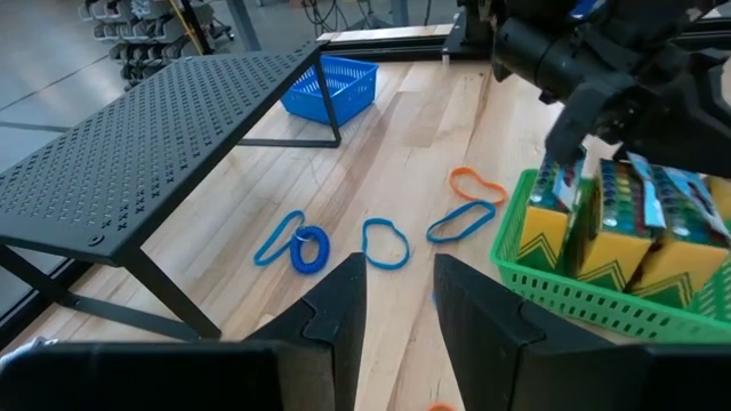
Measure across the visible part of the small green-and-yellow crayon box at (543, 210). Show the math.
Actual size: about 2.7 cm
Endpoints: (526, 207), (571, 216)
Size in the image = sqrt((571 - 526)^2 + (216 - 207)^2) = 46 px
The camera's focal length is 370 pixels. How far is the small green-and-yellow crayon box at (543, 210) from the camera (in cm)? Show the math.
Depth = focal length * actual size / size in the image = 370 * 2.7 / 46 = 21.7 cm
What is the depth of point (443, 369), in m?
0.272
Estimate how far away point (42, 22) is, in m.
3.979
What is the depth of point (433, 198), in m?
0.409
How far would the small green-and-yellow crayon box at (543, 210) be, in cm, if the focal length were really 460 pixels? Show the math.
Depth = focal length * actual size / size in the image = 460 * 2.7 / 46 = 27.0 cm
